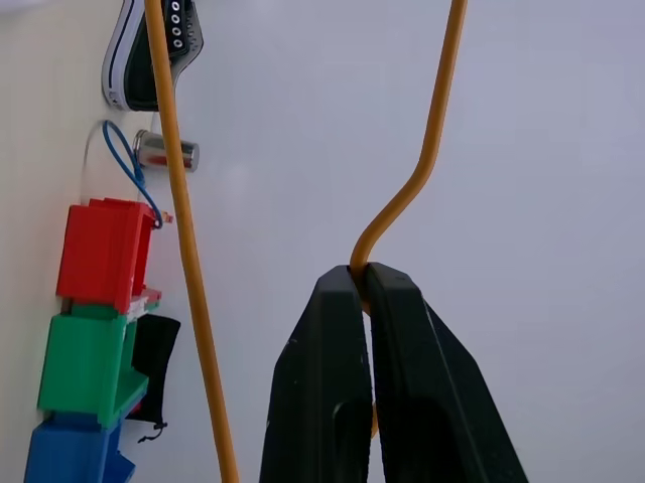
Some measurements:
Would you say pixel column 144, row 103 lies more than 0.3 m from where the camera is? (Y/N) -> Y
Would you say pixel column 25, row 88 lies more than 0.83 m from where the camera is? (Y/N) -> N
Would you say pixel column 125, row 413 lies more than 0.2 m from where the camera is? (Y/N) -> Y
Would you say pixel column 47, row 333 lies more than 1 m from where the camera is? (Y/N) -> N
